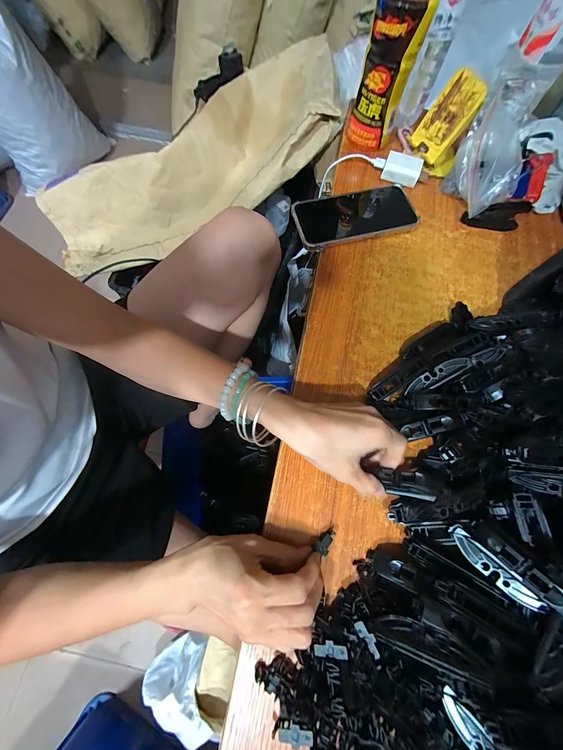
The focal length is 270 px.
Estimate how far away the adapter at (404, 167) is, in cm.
41.2
